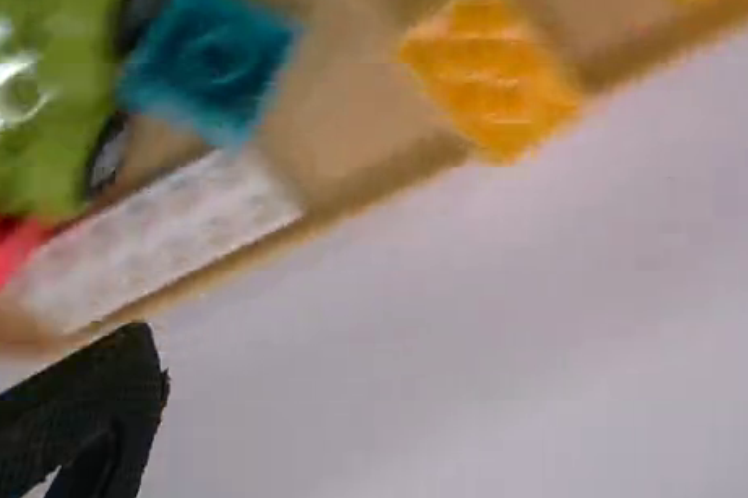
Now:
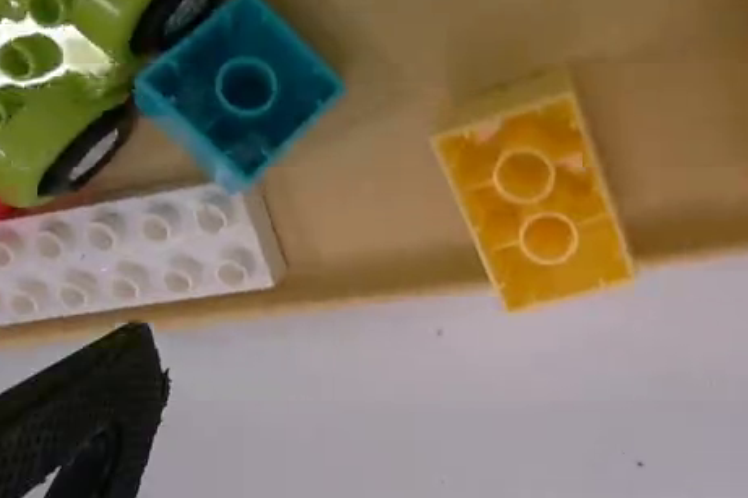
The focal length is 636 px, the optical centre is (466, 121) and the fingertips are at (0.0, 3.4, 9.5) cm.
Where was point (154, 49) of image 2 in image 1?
[127, 51]
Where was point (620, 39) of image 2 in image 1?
out of view
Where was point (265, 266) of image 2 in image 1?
[286, 203]
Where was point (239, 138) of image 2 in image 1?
[230, 102]
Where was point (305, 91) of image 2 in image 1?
[272, 46]
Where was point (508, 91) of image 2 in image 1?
out of view
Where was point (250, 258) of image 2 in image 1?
[270, 201]
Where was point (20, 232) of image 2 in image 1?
[71, 244]
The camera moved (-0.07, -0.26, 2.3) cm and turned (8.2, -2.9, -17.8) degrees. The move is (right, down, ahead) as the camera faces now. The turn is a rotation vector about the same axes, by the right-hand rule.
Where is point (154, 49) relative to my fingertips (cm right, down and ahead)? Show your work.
Match in image 1: (127, 51)
Lens distortion: small
With the camera's turn undone = (127, 51) rotated by (-8.2, 2.9, 17.8) degrees = (194, 50)
Disparity in x = 194 - 154 = 40 px
Pixels from centre = 194 - 466 = -272 px
Depth = (focal length * move right - pixels from centre * move ahead) / disparity = (636 * (-0.07) - (-272) * 2.3) / 40 = (-44.52 - (-625.6)) / 40 = 581.08 / 40 = 14.5 cm
Right of the camera = (x - centre x) * depth / focal length = (154 - 466) * 14.5 / 636 = -7.1 cm
Down from the camera = (y - centre y) * depth / focal length = (49 - 121) * 14.5 / 636 = -1.6 cm
From the fingertips = (right, down, depth) - fingertips = (-7.1, -1.6, 14.5) - (0.0, 3.4, 9.5) = (-7.1, -5.0, 5.0) cm
Is that point where the fingertips would close? no
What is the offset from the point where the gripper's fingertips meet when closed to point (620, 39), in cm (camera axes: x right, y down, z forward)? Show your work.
Match in image 1: out of view, so can't triangulate
Depth ≈ 14.8 cm
Right of the camera = (x - centre x) * depth / focal length = (620 - 466) * 14.8 / 636 = 3.6 cm
Down from the camera = (y - centre y) * depth / focal length = (39 - 121) * 14.8 / 636 = -1.9 cm
From the fingertips = (right, down, depth) - fingertips = (3.6, -1.9, 14.8) - (0.0, 3.4, 9.5) = (3.6, -5.3, 5.3) cm
Is that point where the fingertips would close? no
